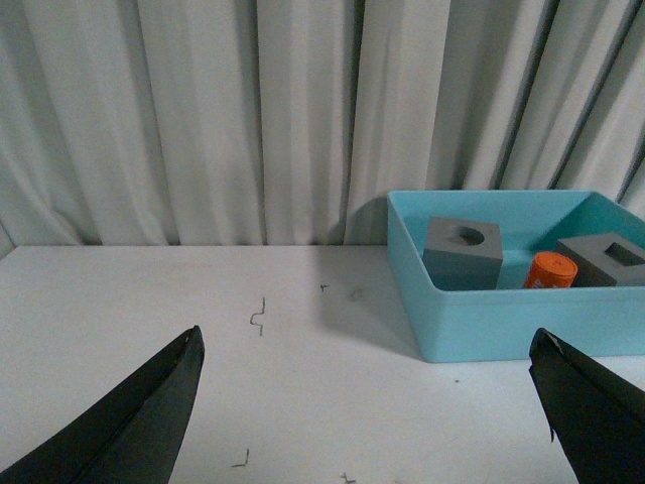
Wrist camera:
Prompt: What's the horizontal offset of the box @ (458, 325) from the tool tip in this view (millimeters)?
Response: That's 126 millimeters right.

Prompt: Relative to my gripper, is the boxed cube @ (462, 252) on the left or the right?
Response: Easy: right.

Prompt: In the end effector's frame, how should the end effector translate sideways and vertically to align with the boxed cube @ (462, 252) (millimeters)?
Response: Move 154 millimeters right and 169 millimeters down.

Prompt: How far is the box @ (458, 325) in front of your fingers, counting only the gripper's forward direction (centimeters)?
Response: 22.8 centimeters along the approach axis.

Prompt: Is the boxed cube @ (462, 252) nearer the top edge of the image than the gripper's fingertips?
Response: Yes.

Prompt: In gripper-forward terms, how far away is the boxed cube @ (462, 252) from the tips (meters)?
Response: Approx. 0.325 meters.

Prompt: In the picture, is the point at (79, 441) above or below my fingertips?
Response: In the picture, the point at (79, 441) is below the fingertips.

